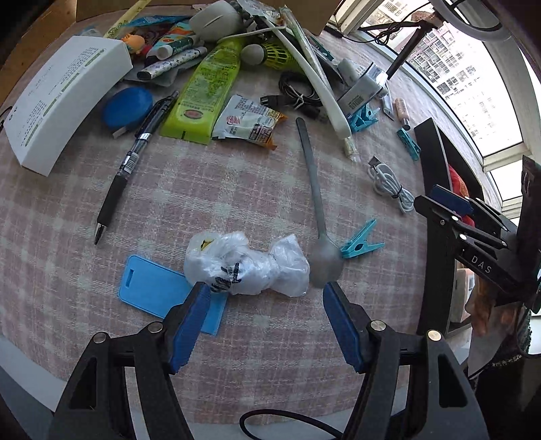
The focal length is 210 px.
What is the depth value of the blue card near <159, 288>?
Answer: 12.6 cm
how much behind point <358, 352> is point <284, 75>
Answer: 11.8 cm
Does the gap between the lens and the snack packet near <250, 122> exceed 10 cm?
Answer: Yep
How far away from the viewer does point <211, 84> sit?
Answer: 15.5 cm
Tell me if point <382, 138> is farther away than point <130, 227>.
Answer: Yep
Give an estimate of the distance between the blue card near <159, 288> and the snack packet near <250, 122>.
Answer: 14.7 cm
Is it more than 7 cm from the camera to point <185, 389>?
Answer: Yep
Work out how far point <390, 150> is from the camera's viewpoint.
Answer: 23.3 cm
